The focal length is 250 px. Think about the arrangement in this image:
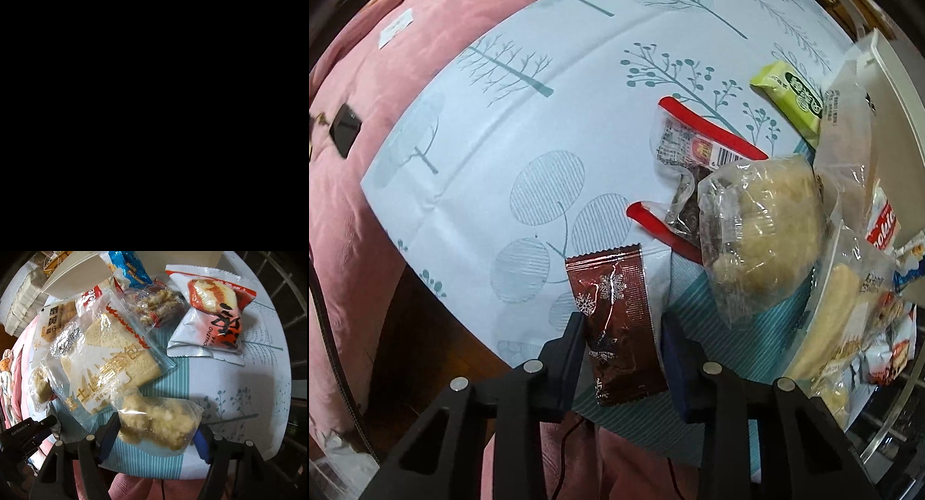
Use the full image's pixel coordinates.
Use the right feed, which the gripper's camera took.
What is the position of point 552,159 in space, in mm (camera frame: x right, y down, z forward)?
(-33, -47, 122)

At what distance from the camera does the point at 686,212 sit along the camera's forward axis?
0.391 feet

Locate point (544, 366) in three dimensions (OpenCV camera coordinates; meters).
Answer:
(-0.024, 0.039, 0.075)

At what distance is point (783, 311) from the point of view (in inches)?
5.62

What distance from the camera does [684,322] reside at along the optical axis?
0.440ft

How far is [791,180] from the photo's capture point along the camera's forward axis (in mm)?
89

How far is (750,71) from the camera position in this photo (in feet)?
0.436

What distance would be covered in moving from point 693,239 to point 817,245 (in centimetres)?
6.9

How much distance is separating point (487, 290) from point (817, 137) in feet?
0.801

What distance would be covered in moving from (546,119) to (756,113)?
0.136 m

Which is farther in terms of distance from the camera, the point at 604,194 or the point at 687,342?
the point at 604,194

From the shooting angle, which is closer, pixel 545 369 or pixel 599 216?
pixel 545 369

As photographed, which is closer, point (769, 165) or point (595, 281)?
point (769, 165)

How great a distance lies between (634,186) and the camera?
0.417 ft

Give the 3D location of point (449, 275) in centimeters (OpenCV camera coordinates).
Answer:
(-9.4, 1.4, 11.8)

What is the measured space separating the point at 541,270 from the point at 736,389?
10.3cm

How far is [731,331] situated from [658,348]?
54 mm

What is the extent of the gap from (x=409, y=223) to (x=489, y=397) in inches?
4.59

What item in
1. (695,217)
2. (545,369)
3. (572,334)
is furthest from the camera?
(695,217)

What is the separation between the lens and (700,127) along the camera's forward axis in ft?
0.422

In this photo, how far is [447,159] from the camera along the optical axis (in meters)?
0.114

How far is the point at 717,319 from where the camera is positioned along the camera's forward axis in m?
0.136

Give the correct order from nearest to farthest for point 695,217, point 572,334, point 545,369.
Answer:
1. point 545,369
2. point 572,334
3. point 695,217
